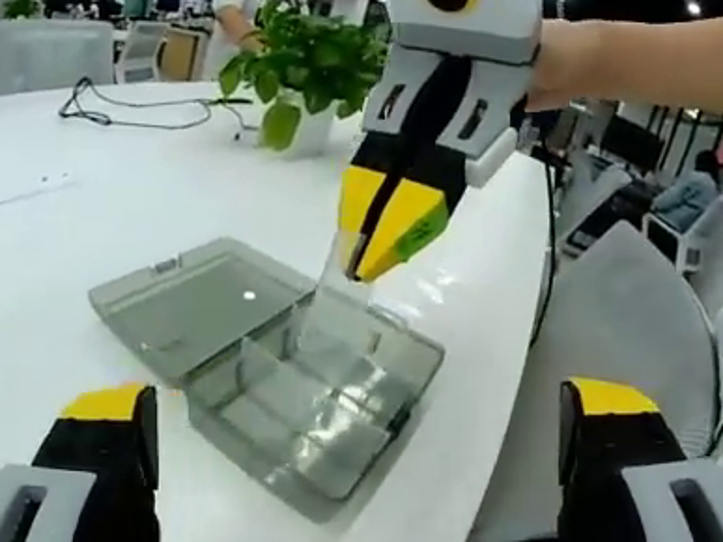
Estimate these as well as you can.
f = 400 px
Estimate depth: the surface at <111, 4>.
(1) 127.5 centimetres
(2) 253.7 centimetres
(2)

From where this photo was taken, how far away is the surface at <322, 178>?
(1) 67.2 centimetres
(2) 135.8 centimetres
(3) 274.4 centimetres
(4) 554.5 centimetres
(1)

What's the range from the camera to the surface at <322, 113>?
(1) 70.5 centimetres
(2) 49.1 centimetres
(1)

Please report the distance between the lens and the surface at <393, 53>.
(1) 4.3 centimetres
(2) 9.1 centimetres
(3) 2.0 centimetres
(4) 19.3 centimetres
(4)

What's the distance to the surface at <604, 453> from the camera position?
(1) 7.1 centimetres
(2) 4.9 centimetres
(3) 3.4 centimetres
(1)

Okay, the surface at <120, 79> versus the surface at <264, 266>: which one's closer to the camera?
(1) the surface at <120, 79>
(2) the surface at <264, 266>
(2)

